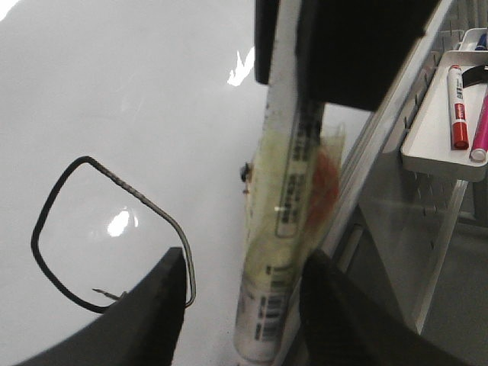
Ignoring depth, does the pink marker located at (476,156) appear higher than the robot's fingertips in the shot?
Yes.
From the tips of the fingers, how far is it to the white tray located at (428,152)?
About 38 centimeters.
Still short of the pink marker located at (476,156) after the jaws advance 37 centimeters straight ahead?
No.
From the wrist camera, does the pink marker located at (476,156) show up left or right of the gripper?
Right.
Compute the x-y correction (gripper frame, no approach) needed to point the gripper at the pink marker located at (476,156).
Right: 25 centimeters, down: 6 centimeters.
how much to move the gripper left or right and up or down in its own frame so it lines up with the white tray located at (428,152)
Right: 21 centimeters, down: 6 centimeters.
